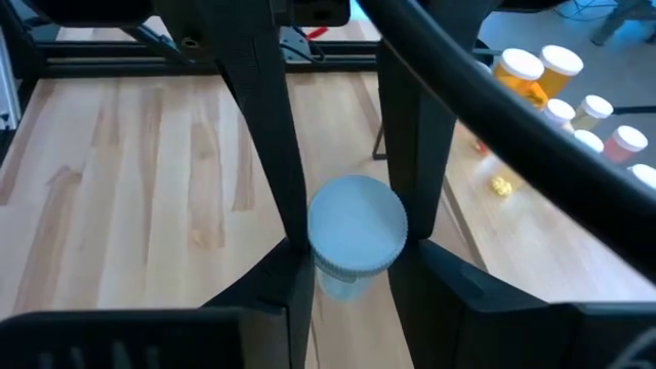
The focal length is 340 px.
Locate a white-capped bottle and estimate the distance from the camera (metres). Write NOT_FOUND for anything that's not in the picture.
(357, 231), 0.084 m
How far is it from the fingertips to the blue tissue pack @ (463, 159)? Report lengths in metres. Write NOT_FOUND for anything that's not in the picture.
NOT_FOUND
